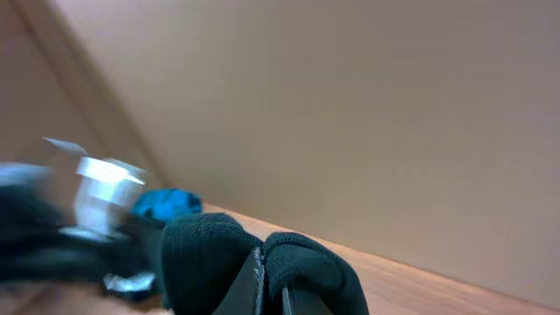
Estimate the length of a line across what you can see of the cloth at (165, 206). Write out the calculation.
Actual size: about 18.5 cm
Edges: (134, 206), (201, 206)
Apparent size = 201 - 134 = 67 px
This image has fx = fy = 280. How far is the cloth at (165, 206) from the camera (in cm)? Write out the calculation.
Depth = focal length * actual size / apparent size = 280 * 18.5 / 67 = 77.3 cm
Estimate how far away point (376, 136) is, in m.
0.473
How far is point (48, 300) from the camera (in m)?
0.778
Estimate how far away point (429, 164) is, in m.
0.453
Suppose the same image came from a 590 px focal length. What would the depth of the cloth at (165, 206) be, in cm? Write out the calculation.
Depth = focal length * actual size / apparent size = 590 * 18.5 / 67 = 162.9 cm
